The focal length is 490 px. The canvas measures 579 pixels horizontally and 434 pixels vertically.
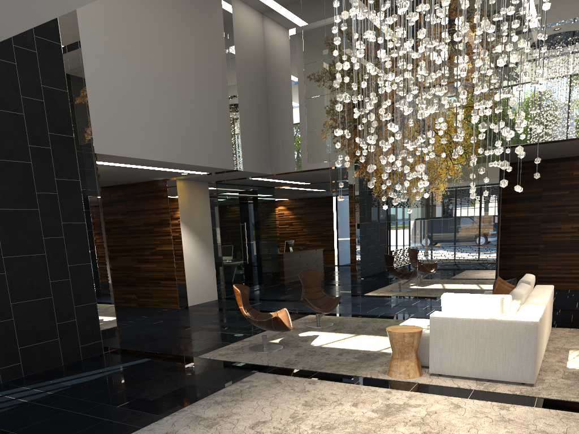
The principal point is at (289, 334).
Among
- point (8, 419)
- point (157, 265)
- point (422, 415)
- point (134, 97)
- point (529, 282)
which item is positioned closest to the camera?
point (422, 415)

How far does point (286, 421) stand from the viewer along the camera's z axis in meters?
4.23

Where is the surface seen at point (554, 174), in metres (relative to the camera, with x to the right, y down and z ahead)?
(5.66, -3.41, 10.43)

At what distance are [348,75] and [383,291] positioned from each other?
3.98 meters

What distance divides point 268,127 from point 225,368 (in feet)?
21.4

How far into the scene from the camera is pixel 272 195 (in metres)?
13.9

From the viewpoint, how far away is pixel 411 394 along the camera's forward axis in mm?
4737

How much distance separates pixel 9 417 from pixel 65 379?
1.22 m

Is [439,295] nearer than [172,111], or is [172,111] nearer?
[172,111]

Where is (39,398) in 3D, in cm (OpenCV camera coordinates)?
(-267, 69, 522)

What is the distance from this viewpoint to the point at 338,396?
4769 mm

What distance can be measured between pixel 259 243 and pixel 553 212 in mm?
7189

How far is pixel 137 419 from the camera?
4.49 meters

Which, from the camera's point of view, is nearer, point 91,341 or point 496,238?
point 91,341

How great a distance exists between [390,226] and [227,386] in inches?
222

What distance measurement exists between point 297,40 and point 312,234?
10638 mm

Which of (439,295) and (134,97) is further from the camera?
(439,295)

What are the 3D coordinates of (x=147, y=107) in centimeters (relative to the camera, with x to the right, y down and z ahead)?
(-219, -349, 752)

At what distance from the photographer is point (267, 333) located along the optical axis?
7.86m

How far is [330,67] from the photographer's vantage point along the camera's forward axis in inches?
336

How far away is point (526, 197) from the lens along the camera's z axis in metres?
10.8

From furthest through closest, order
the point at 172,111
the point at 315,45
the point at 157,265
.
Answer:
the point at 157,265
the point at 315,45
the point at 172,111

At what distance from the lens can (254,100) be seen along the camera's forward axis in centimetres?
989
